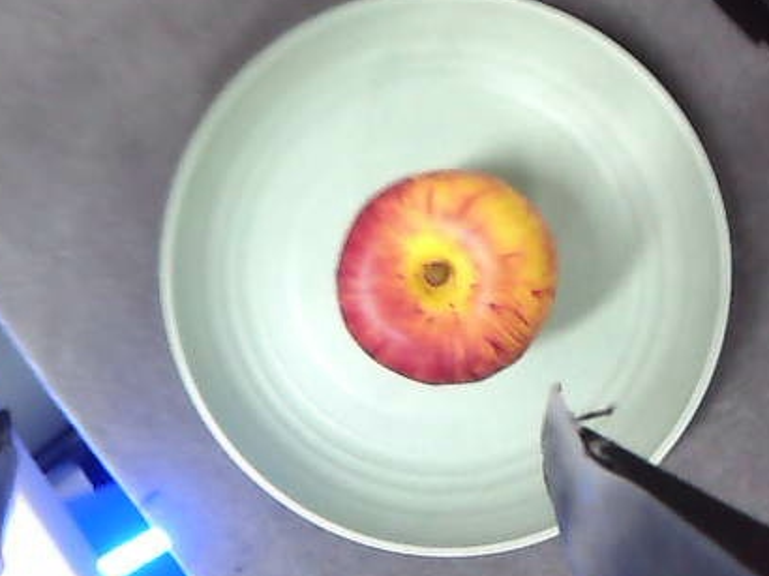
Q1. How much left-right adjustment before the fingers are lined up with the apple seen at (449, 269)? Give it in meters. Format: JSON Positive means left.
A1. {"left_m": -0.051}

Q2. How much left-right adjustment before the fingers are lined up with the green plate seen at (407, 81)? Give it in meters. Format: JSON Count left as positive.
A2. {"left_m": -0.047}

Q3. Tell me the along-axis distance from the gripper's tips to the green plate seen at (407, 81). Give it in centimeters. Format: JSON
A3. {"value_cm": 21.3}

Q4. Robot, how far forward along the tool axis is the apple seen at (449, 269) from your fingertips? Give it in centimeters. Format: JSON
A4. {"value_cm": 12.9}

